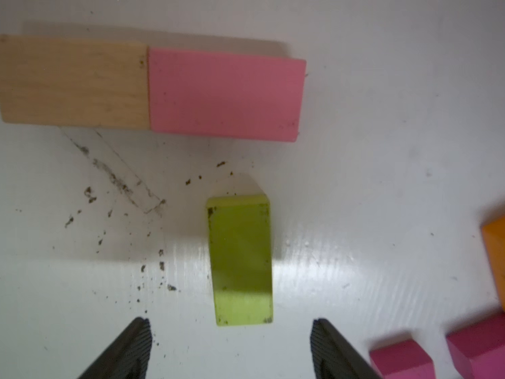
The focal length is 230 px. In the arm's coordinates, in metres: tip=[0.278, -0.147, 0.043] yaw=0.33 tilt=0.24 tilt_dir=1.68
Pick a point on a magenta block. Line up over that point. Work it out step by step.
Magenta block: at (402, 363)
Spot straight below the gripper: (230, 304)
Error right in the picture ≈ 0.098 m
Error up in the picture ≈ -0.042 m
Picture right, in the arm's axes = (cos(yaw), sin(yaw)) = (cos(0.33), sin(0.33)) = (0.946, 0.324)
Picture up, in the arm's axes = (-sin(yaw), cos(yaw)) = (-0.324, 0.946)
Move = error right · picture right + error up · picture up = 0.098 · (0.946, 0.324) + (-0.042) · (-0.324, 0.946) = (0.106, -0.008) m
Target = tip + move = (0.278, -0.147) + (0.106, -0.008) = (0.384, -0.155) m
Distance to move = √(0.106² + (-0.008)²) = 0.106 m
Already lined up (within 0.02 m)? 0.106 ≥ 0.02, so no
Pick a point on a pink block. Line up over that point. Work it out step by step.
Pink block: at (216, 95)
Spot straight below the gripper: (230, 304)
Error right in the picture ≈ -0.006 m
Error up in the picture ≈ 0.089 m
Picture right, in the arm's axes = (cos(yaw), sin(yaw)) = (cos(0.33), sin(0.33)) = (0.946, 0.324)
Picture up, in the arm's axes = (-sin(yaw), cos(yaw)) = (-0.324, 0.946)
Move = error right · picture right + error up · picture up = -0.006 · (0.946, 0.324) + 0.089 · (-0.324, 0.946) = (-0.035, 0.082) m
Target = tip + move = (0.278, -0.147) + (-0.035, 0.082) = (0.243, -0.065) m
Distance to move = √((-0.035)² + 0.082²) = 0.089 m
Already lined up (within 0.02 m)? 0.089 ≥ 0.02, so no
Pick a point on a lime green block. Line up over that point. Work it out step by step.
Lime green block: at (238, 215)
Spot straight below the gripper: (230, 304)
Error right in the picture ≈ 0.003 m
Error up in the picture ≈ 0.043 m
Picture right, in the arm's axes = (cos(yaw), sin(yaw)) = (cos(0.33), sin(0.33)) = (0.946, 0.324)
Picture up, in the arm's axes = (-sin(yaw), cos(yaw)) = (-0.324, 0.946)
Move = error right · picture right + error up · picture up = 0.003 · (0.946, 0.324) + 0.043 · (-0.324, 0.946) = (-0.011, 0.042) m
Target = tip + move = (0.278, -0.147) + (-0.011, 0.042) = (0.267, -0.105) m
Distance to move = √((-0.011)² + 0.042²) = 0.043 m
Already lined up (within 0.02 m)? 0.043 ≥ 0.02, so no
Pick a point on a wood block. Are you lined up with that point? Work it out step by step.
Wood block: at (63, 82)
Spot straight below the gripper: (230, 304)
Error right in the picture ≈ -0.064 m
Error up in the picture ≈ 0.093 m
Picture right, in the arm's axes = (cos(yaw), sin(yaw)) = (cos(0.33), sin(0.33)) = (0.946, 0.324)
Picture up, in the arm's axes = (-sin(yaw), cos(yaw)) = (-0.324, 0.946)
Move = error right · picture right + error up · picture up = -0.064 · (0.946, 0.324) + 0.093 · (-0.324, 0.946) = (-0.091, 0.067) m
Target = tip + move = (0.278, -0.147) + (-0.091, 0.067) = (0.187, -0.080) m
Distance to move = √((-0.091)² + 0.067²) = 0.113 m
Lined up (within 0.02 m)? 0.113 ≥ 0.02, so no
